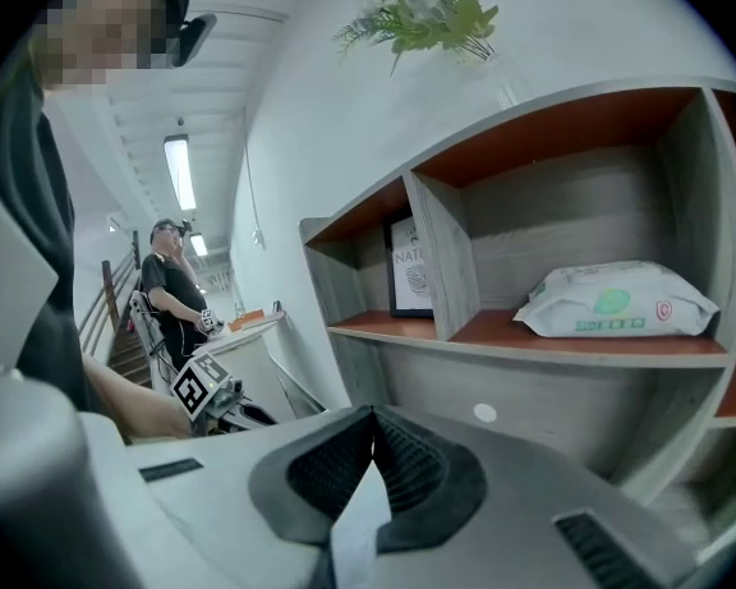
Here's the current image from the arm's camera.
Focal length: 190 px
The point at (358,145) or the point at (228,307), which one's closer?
point at (358,145)
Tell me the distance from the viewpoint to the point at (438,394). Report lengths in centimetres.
41.1
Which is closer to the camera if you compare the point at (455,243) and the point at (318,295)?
point at (455,243)
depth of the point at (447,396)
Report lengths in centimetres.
39.2
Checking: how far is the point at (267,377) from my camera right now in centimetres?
91.4
